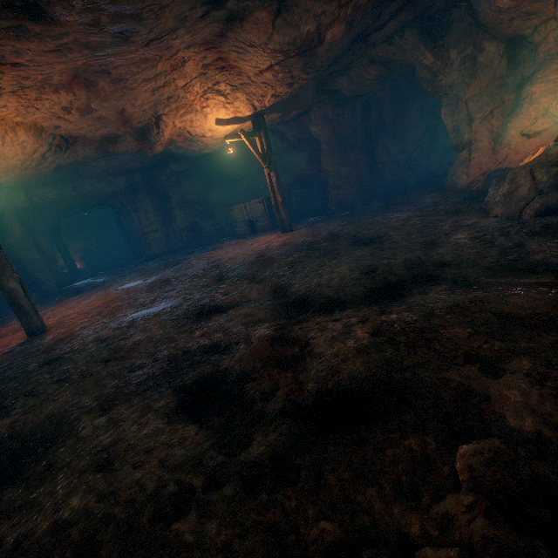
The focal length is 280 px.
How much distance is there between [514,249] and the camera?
3.67m

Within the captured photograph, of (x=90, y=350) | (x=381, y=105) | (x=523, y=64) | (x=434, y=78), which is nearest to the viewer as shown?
(x=90, y=350)

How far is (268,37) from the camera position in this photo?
5961 millimetres

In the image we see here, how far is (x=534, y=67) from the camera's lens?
289 inches

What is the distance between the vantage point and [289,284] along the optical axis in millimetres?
4879

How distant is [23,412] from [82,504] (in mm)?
2000

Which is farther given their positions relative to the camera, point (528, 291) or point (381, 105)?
point (381, 105)

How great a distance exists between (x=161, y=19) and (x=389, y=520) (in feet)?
23.9

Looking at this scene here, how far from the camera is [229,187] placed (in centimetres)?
1872

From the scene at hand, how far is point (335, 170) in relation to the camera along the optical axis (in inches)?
546

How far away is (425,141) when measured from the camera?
16.9 m

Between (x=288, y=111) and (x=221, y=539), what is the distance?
13.4m

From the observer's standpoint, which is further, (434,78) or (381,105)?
(381,105)

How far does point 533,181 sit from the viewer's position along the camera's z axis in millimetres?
4875

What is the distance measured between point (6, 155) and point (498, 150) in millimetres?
14901

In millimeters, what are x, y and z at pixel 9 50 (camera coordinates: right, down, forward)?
(-4447, -3772, 4598)

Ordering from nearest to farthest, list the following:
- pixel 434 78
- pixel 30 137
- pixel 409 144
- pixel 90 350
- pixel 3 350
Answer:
pixel 90 350, pixel 3 350, pixel 30 137, pixel 434 78, pixel 409 144

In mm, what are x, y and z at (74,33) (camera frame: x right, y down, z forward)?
(-3312, -3976, 4520)

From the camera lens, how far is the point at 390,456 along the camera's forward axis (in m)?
1.37

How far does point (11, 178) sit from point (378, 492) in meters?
13.4

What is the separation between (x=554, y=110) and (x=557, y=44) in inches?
63.0

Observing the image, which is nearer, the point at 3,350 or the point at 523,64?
the point at 3,350

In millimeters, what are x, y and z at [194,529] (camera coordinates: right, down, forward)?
(-390, 1161, 1292)
